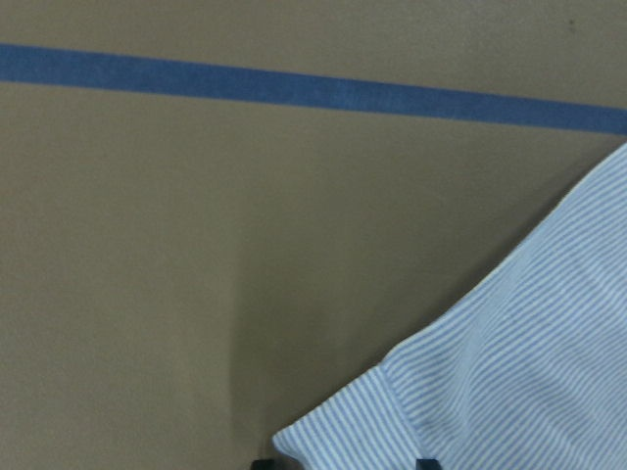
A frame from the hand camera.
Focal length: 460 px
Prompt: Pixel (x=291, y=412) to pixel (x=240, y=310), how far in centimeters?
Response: about 4.0cm

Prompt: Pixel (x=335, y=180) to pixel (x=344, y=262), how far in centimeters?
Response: about 2.8cm

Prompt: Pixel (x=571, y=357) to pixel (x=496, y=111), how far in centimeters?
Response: about 10.0cm

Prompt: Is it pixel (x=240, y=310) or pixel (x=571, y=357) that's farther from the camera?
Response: pixel (x=571, y=357)

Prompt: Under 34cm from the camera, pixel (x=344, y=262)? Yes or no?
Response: yes

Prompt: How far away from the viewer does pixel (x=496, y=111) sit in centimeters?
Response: about 16.5cm

